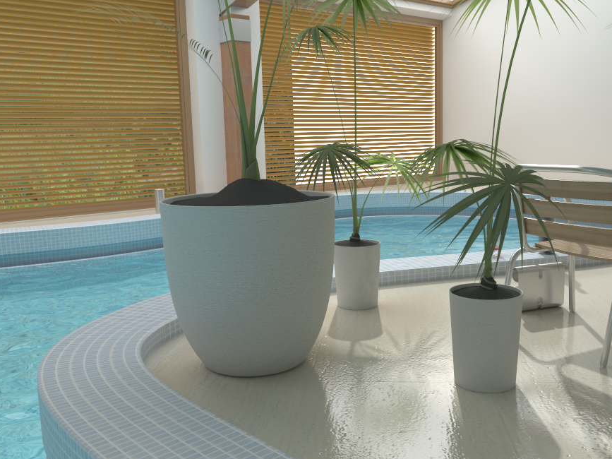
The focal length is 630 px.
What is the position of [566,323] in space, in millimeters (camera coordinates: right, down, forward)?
(1181, 427, 2804)

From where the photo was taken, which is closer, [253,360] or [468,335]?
[468,335]

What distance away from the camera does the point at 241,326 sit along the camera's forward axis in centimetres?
216

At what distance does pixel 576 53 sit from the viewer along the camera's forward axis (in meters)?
9.75

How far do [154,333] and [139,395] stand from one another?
71 centimetres

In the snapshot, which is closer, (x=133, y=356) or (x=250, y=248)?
(x=250, y=248)

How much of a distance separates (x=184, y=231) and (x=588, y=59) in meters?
9.25

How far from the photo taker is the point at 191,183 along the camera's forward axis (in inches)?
346

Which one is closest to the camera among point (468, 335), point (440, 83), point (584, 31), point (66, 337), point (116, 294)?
point (468, 335)

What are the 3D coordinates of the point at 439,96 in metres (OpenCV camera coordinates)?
(2.54, -2.53, 11.85)

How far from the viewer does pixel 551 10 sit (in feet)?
32.8

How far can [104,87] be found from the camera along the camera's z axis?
8.15 metres

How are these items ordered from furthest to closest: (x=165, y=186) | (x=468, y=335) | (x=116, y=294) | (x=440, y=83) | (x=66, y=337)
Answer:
(x=440, y=83), (x=165, y=186), (x=116, y=294), (x=66, y=337), (x=468, y=335)

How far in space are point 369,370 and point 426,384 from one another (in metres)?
0.24

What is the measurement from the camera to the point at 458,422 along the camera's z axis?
1874mm

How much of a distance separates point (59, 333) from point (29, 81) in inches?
193

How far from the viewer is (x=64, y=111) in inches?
312

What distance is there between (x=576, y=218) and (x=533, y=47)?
884 cm

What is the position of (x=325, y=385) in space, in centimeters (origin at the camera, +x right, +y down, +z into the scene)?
(7, 55, 220)

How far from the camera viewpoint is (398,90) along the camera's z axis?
11.5 metres

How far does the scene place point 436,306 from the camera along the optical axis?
317 cm

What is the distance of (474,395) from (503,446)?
35 centimetres

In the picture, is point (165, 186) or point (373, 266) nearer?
point (373, 266)
